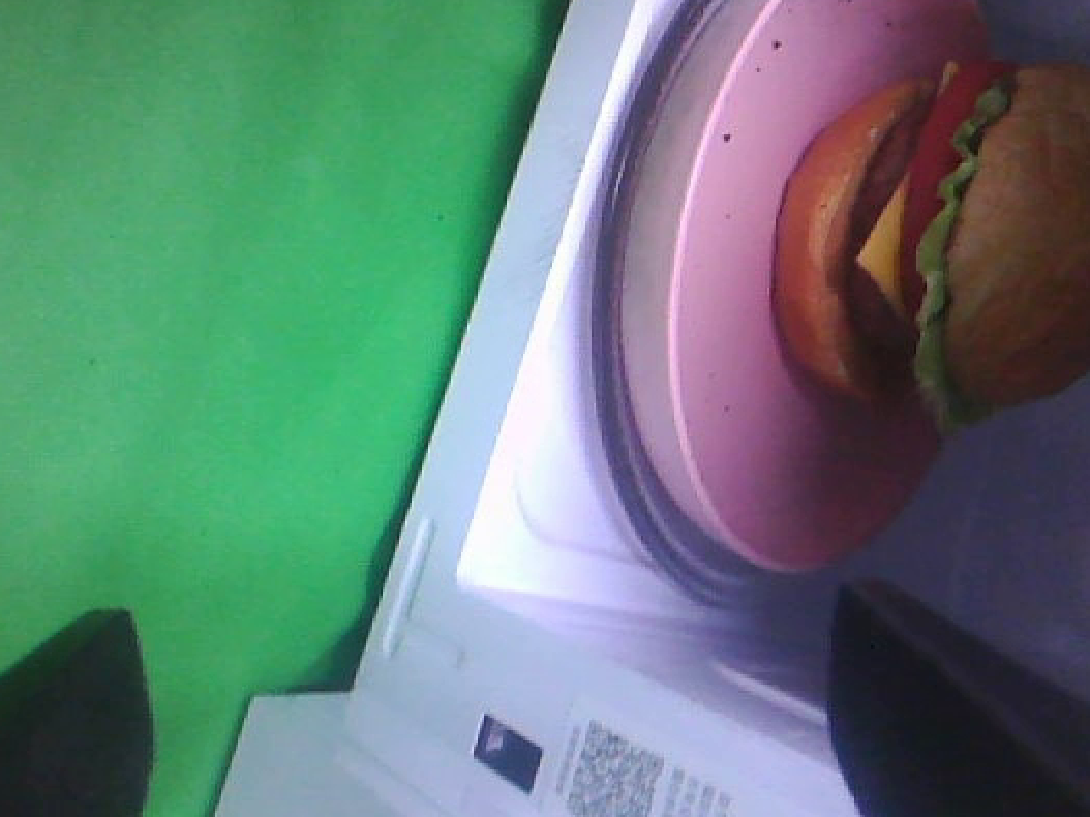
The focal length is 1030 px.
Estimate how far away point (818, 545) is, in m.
0.341
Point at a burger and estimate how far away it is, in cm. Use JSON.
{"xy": [954, 259], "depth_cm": 28.9}
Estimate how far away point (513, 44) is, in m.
0.328
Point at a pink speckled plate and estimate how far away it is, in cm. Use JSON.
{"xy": [789, 472], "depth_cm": 34.9}
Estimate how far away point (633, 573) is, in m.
0.327
